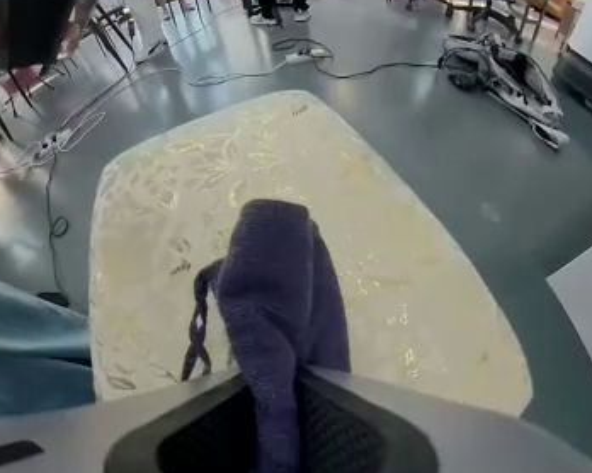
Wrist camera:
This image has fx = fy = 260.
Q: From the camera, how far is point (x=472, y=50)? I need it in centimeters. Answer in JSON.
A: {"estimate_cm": 92.5}
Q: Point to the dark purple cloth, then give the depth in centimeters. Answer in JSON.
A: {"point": [283, 298], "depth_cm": 9.3}
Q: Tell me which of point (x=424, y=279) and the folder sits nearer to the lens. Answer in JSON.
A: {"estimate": null}
